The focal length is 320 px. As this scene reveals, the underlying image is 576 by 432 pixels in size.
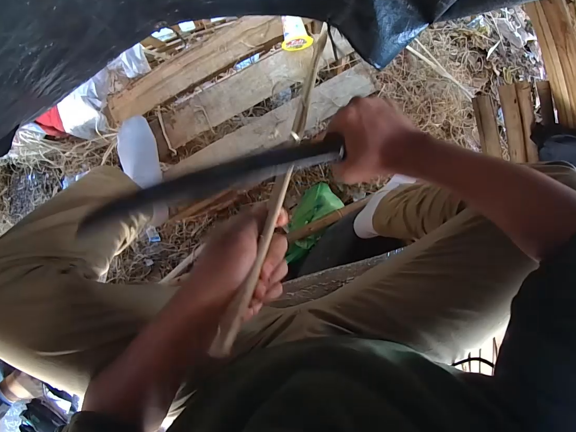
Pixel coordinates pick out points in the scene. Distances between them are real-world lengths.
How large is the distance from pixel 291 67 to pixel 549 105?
682 millimetres

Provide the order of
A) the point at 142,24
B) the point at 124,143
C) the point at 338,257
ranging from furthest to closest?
the point at 338,257 → the point at 124,143 → the point at 142,24

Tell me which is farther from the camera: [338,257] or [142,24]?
[338,257]

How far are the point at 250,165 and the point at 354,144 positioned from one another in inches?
4.56

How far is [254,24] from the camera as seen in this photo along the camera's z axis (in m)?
0.68

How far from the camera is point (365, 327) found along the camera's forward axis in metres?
0.42

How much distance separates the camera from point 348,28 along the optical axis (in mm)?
454

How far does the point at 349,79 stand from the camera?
2.351 ft

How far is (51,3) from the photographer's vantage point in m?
0.14

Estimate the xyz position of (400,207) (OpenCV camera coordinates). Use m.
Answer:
(0.226, -0.013, 0.617)

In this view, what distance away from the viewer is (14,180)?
3.617 feet

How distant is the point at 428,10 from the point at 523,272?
15.90 inches

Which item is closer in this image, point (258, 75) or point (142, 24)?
point (142, 24)

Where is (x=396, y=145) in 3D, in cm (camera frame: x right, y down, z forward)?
(12.0, -7.5, 33.1)

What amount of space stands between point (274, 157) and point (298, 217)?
2.205 ft

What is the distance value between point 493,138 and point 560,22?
332 millimetres

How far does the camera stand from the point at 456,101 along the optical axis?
1.02 metres

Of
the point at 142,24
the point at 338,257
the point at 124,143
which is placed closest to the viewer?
the point at 142,24

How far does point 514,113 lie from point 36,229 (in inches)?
36.06

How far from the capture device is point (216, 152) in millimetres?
737

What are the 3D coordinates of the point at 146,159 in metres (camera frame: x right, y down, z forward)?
(-0.318, -0.121, 0.661)

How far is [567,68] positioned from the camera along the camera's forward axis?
1.474 ft
